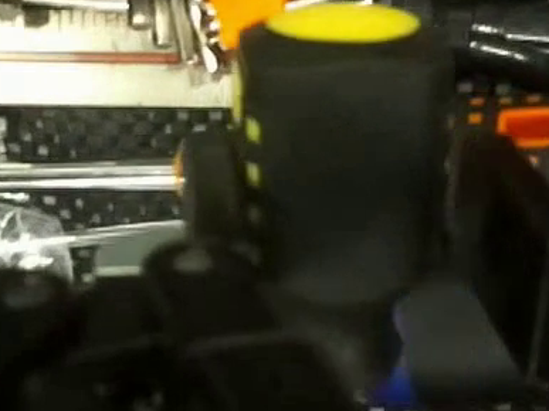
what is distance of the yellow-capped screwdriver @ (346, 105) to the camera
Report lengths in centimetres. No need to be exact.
around 14 cm

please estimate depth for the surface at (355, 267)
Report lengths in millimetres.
around 148 mm

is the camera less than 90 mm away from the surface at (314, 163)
no

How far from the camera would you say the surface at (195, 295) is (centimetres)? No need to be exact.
around 11 cm

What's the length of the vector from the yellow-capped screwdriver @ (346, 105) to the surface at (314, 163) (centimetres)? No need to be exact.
around 1 cm

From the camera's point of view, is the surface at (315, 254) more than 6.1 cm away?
yes

